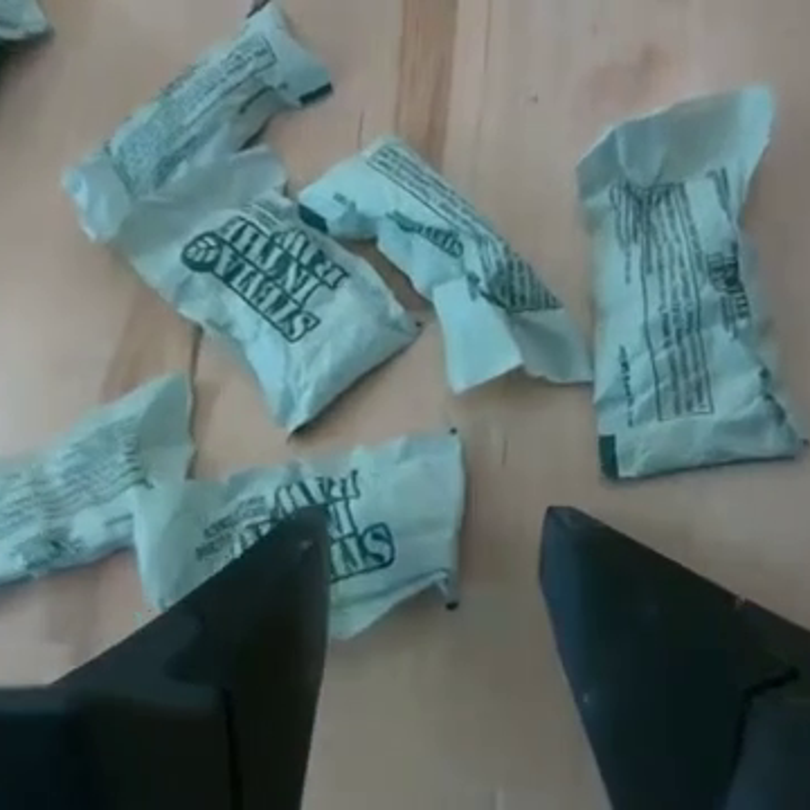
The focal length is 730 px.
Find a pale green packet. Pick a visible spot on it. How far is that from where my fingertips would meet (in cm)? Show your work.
Where the fingertips would meet: pixel (440, 538), depth ~ 11.0 cm
Pale green packet: pixel (694, 408), depth ~ 10.4 cm
Ahead = object depth - fingertip depth = 10.4 - 11.0 = -0.6 cm
Right of the fingertips ~ 3.6 cm
Down from the fingertips ~ -1.9 cm
Distance = sqrt(ahead**2 + right**2 + down**2) = sqrt((-0.6)**2 + 3.6**2 + (-1.9)**2) = 4.1 cm
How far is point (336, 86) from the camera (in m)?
0.142
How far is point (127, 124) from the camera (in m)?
0.145
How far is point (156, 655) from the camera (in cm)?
6.3
